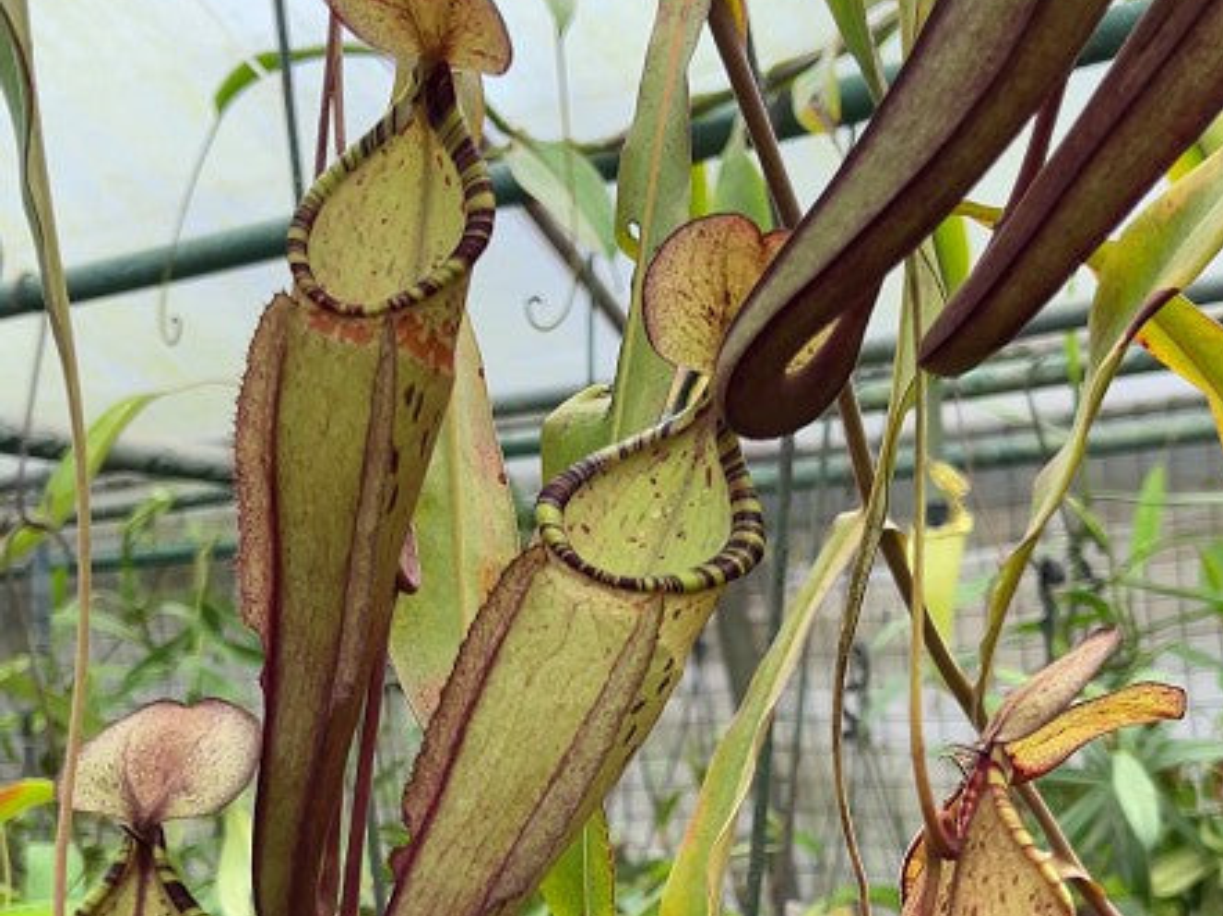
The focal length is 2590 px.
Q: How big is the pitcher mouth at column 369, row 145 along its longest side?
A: About 2.4 in.
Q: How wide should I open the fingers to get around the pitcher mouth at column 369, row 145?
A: Just about 1.5 in.
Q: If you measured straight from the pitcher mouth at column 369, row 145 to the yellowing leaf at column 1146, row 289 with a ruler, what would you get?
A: Looks like 7.8 in.
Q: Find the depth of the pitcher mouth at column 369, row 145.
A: About 22.7 in.
